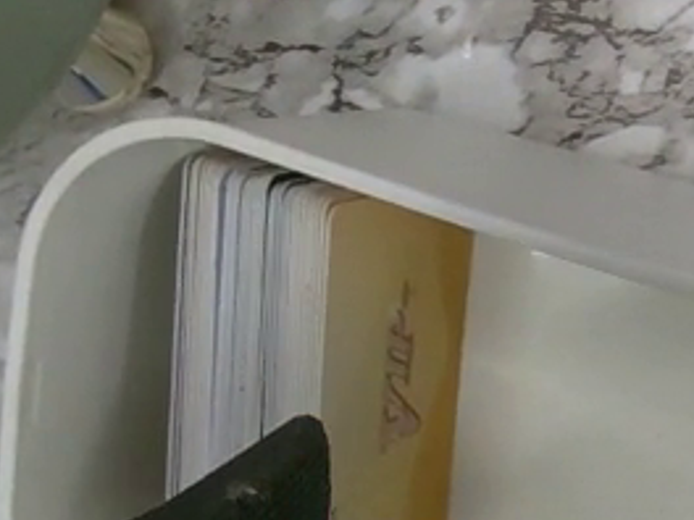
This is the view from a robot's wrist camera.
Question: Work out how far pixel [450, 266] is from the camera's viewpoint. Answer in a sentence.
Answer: Along the camera's viewing axis, pixel [450, 266] is 0.229m out.

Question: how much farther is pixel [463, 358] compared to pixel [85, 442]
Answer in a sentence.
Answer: Behind pixel [85, 442], at a greater camera distance, sits pixel [463, 358], by 0.037m.

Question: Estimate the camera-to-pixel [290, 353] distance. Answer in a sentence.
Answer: The distance from the camera to pixel [290, 353] is 0.197m.

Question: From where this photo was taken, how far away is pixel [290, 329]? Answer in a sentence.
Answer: Pixel [290, 329] sits 0.197m from the camera.

